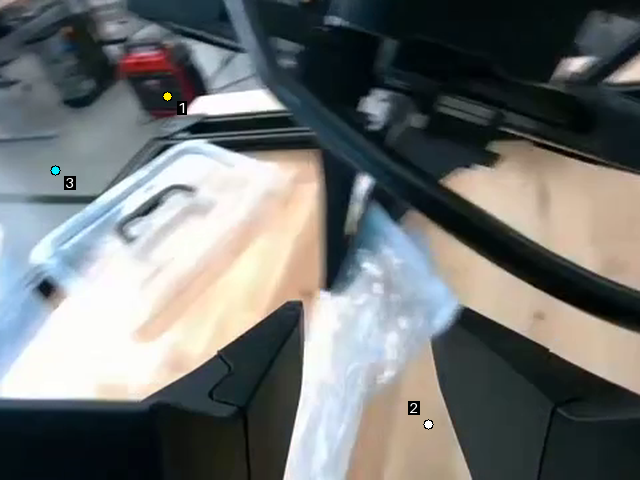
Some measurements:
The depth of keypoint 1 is 260.5 centimetres.
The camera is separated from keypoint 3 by 274.0 centimetres.
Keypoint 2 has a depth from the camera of 28.9 centimetres.
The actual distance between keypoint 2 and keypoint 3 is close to 306.8 centimetres.
